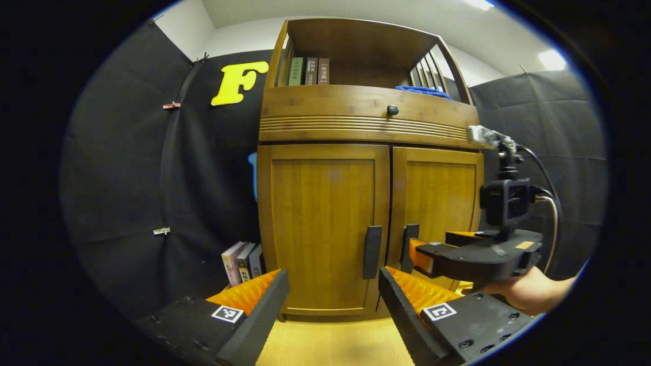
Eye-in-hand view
I'd like the distance from the camera to the shoe cabinet @ (367,204). Roughly 38.5 cm.
Say which is nearer to the lens: the round knob @ (392,110) or point (203,141). The round knob @ (392,110).
Let me know the depth of point (266,208). Roughly 37.4 cm.
Need the closer of point (346,261) and point (195,292) to the camera. Point (346,261).
